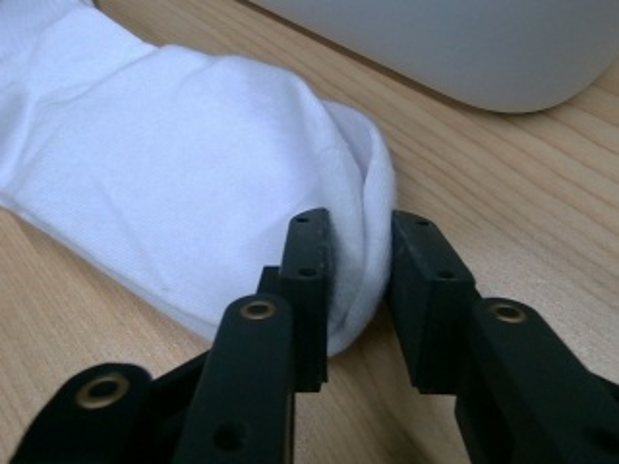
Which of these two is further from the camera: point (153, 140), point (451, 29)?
Point (153, 140)
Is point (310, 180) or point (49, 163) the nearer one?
Point (310, 180)
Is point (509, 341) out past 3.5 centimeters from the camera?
Yes
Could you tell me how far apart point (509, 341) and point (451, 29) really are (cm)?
9.1 centimeters
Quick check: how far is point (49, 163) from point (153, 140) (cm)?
3.5 centimeters
